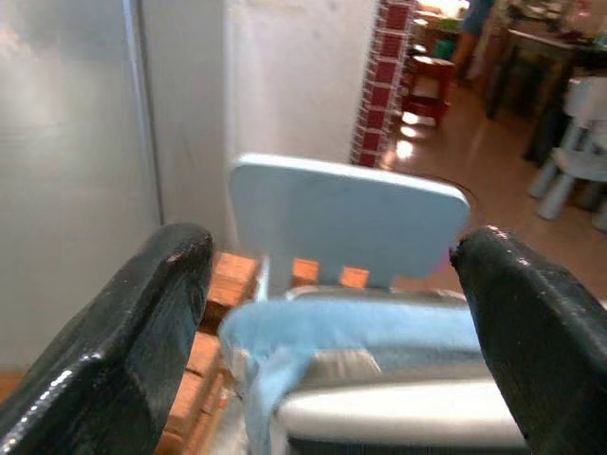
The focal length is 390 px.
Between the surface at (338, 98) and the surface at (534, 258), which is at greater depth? My answer is the surface at (338, 98).
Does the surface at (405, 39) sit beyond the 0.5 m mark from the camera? yes
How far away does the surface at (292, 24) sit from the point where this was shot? 0.811 m from the camera.
